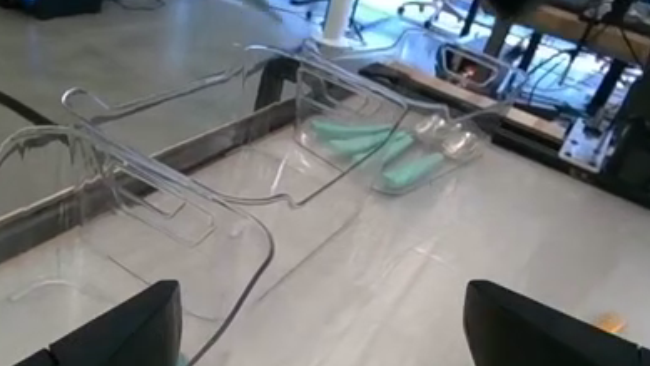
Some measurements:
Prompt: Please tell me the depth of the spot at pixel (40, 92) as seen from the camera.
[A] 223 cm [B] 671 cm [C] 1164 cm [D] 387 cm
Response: A

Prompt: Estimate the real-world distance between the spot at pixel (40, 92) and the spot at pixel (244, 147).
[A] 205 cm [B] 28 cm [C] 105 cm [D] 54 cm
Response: A

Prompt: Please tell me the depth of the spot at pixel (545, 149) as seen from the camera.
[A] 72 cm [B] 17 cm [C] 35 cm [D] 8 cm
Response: A

